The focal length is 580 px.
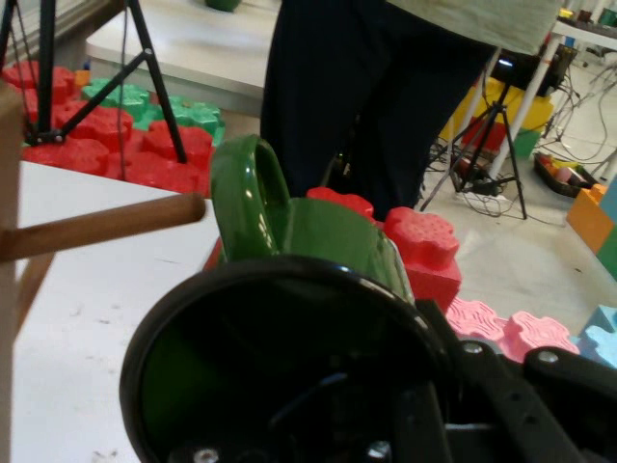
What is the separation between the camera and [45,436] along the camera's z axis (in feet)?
1.433

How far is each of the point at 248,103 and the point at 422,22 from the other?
529 mm

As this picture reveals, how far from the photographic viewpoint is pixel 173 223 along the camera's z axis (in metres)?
0.163

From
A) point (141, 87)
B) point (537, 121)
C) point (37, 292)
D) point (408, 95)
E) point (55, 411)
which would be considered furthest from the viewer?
point (537, 121)

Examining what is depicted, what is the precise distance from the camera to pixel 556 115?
3650 millimetres

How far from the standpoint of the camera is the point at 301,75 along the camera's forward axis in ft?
3.092

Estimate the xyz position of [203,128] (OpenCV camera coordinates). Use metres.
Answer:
(-0.214, -0.211, 1.197)

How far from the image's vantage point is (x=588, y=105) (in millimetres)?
4083

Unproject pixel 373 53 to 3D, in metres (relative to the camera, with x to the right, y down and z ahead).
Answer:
(0.101, -0.277, 0.910)

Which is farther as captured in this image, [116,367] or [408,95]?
[408,95]

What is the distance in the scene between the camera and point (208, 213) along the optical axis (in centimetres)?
77.6

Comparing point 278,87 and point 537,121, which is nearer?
point 278,87

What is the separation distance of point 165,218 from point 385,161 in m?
0.914

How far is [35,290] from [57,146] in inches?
31.44

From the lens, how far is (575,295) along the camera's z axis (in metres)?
2.143

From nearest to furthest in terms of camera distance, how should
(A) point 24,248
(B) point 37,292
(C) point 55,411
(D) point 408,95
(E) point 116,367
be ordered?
(A) point 24,248, (B) point 37,292, (C) point 55,411, (E) point 116,367, (D) point 408,95

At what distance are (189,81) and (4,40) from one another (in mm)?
406

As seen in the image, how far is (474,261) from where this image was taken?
7.101 ft

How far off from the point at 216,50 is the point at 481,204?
1.599 m

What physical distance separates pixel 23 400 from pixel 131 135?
72.8 cm

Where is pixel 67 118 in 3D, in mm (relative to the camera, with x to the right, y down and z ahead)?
(-445, -209, 1085)

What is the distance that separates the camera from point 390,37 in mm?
893

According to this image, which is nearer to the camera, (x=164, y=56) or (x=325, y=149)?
(x=325, y=149)
